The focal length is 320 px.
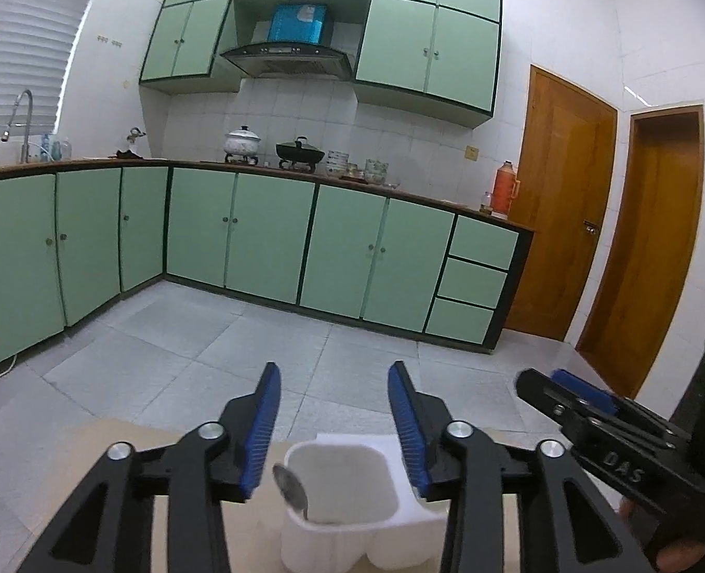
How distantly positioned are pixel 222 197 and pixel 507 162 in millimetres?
1669

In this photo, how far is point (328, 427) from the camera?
1030 millimetres

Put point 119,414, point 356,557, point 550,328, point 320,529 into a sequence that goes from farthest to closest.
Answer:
point 550,328 > point 119,414 > point 356,557 > point 320,529

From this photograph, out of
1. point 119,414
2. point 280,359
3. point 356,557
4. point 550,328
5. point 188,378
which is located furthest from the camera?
point 550,328

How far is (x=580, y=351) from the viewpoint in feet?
6.879

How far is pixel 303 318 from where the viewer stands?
1.782 meters

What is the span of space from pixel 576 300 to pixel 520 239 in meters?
1.169

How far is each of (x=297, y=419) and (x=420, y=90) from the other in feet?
5.463

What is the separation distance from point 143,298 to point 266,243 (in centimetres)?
79.6

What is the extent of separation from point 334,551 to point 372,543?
0.026 m

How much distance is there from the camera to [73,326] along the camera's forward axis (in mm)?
1087

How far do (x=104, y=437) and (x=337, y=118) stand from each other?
2.138 meters

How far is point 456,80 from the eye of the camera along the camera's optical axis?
1399mm

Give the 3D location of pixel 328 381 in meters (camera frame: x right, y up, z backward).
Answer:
(-0.100, -0.395, -1.289)

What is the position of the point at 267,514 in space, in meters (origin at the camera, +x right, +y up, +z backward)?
(-0.077, -0.216, -0.238)

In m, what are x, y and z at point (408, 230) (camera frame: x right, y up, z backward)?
(0.286, 0.286, -1.598)

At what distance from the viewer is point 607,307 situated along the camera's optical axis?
196.7cm

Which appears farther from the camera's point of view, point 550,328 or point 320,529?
point 550,328

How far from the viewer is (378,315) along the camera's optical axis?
69.42 inches

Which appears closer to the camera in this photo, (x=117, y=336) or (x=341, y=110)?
(x=117, y=336)

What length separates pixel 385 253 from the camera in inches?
64.94

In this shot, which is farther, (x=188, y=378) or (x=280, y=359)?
(x=280, y=359)

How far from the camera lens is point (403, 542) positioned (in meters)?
0.173
